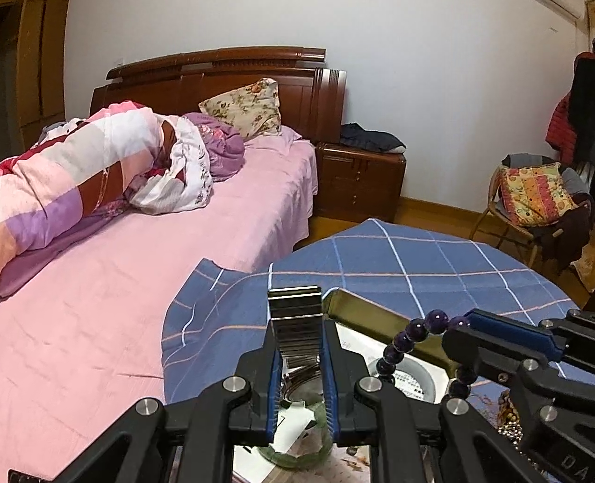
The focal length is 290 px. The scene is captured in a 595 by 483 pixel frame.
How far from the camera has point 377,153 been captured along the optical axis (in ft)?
5.29

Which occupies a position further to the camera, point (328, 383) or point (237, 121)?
point (237, 121)

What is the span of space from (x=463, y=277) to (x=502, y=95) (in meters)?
2.01

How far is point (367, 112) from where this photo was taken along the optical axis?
5.910 ft

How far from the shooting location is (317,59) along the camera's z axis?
5.155ft

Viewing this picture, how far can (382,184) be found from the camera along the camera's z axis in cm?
163.6

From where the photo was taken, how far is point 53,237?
0.55 m

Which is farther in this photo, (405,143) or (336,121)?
(405,143)

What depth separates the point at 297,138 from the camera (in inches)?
65.92

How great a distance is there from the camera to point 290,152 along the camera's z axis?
57.70 inches

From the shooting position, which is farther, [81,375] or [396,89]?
[396,89]

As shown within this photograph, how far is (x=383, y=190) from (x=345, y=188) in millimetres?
231

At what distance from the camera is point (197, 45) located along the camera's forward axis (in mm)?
1667

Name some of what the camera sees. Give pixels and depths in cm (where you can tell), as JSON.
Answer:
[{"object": "pink bed", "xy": [109, 306], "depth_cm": 46.1}, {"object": "metal watch", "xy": [296, 330]}]

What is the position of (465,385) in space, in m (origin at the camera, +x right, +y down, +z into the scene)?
(0.090, 0.075, 0.120)

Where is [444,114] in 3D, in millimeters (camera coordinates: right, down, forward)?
(1023, -905, 1692)

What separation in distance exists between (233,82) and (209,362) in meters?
1.80

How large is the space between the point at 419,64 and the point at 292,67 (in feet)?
2.81
